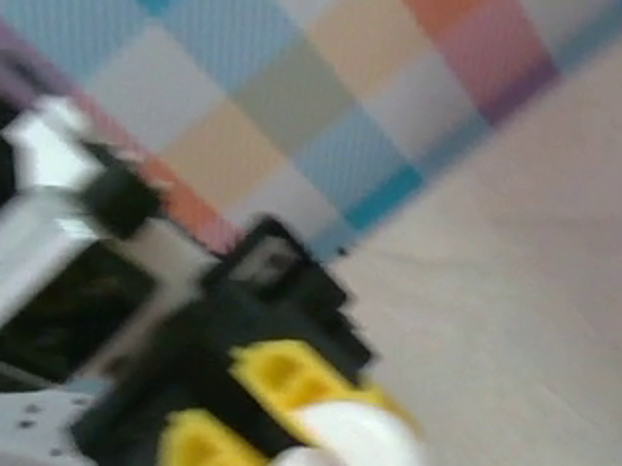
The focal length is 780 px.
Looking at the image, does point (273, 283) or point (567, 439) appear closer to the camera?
point (273, 283)

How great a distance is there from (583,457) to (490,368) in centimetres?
10.5

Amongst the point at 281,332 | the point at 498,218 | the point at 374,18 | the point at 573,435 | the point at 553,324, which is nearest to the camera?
the point at 281,332

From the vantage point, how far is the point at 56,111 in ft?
0.730

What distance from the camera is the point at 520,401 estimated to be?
1.639ft

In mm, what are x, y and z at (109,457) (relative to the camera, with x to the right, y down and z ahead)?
(-59, 66, 233)

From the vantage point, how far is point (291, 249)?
258mm

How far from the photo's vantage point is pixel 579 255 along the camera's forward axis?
54.6 centimetres

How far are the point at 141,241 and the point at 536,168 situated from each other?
478 mm

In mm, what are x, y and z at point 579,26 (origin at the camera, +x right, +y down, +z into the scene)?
(263, -202, 745)

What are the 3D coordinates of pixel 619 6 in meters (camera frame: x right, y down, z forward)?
(0.302, -0.222, 0.744)

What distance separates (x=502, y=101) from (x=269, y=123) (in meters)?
0.234

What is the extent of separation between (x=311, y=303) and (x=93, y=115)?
1.612 ft

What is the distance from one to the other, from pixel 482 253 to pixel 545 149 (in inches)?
4.38

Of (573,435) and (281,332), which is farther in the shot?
(573,435)

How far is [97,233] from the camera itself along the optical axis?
197mm

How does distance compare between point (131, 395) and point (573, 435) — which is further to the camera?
point (573, 435)

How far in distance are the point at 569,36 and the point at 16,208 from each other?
0.666m

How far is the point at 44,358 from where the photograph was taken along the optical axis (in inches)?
8.13

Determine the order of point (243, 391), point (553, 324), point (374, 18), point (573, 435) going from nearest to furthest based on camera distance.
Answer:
1. point (243, 391)
2. point (573, 435)
3. point (553, 324)
4. point (374, 18)

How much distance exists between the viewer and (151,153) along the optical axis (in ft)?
2.386

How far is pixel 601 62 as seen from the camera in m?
0.669

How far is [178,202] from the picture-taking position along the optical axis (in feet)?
2.490
